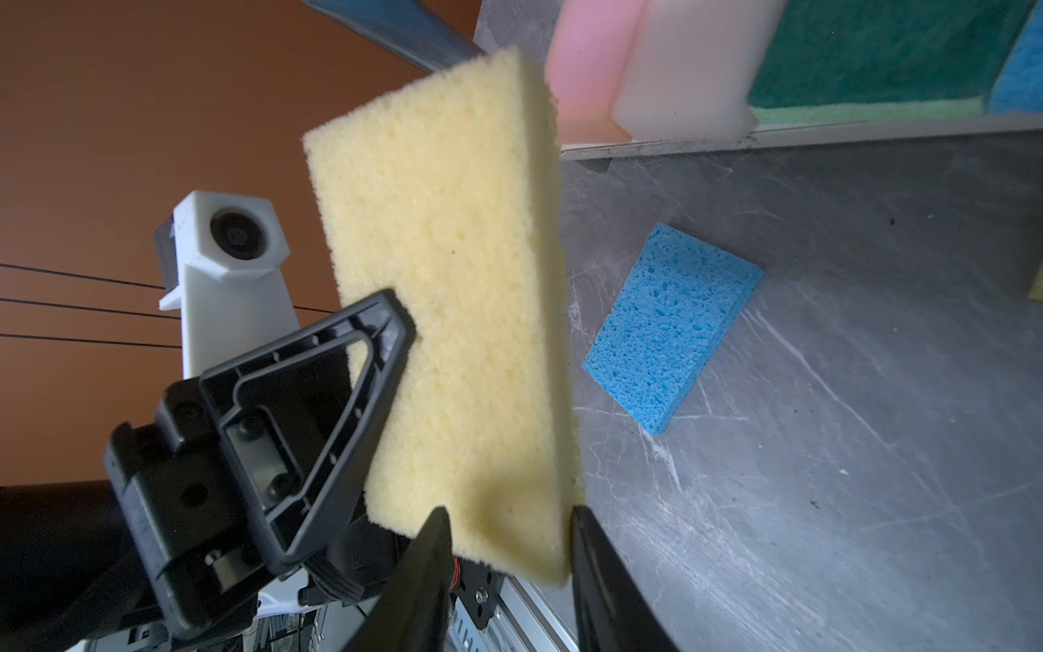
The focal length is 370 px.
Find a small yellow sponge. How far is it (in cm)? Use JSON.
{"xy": [436, 180], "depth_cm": 8.6}
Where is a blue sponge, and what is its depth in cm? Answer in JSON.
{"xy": [690, 286], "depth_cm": 24.0}
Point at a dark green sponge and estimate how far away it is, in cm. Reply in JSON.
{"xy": [864, 60], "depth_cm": 13.4}
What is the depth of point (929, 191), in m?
0.17
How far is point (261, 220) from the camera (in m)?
0.17
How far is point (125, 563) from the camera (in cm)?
14.3
